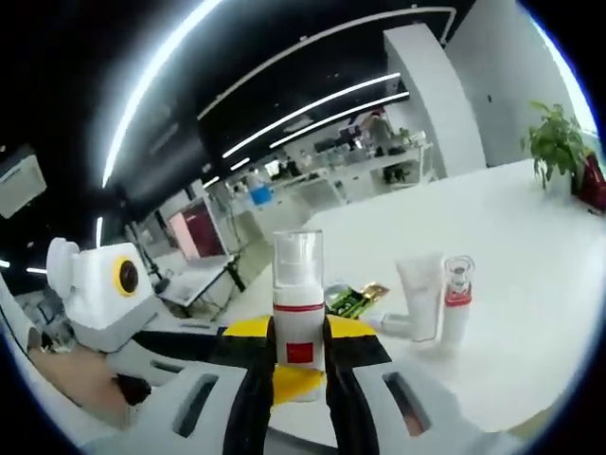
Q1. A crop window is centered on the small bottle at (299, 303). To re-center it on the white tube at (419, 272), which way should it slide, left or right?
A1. right

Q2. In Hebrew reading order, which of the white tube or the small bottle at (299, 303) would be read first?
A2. the white tube

